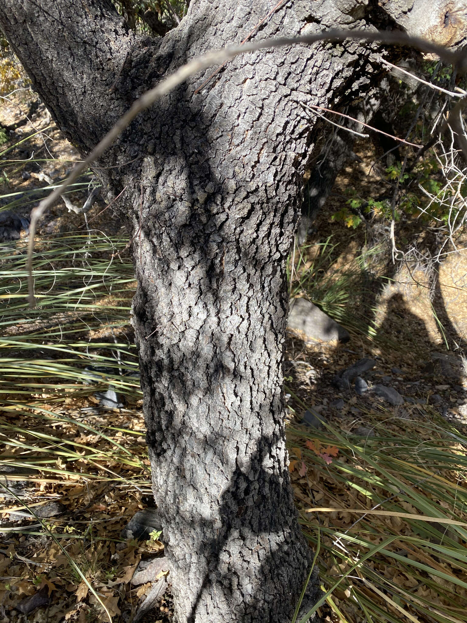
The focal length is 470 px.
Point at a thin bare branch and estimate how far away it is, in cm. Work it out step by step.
Location: (366, 125)
Endpoints: (309, 104), (421, 147)
Apparent span = sqrt((421 - 309)^2 + (147 - 104)^2) = 120 px
True span ≈ 23.0 cm
Distance from the camera = focal length * true span / apparent span = 470 * 23.0 / 120 = 90.1 cm
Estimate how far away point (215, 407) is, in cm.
100.7
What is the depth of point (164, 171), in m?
0.938
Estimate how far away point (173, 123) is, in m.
0.924
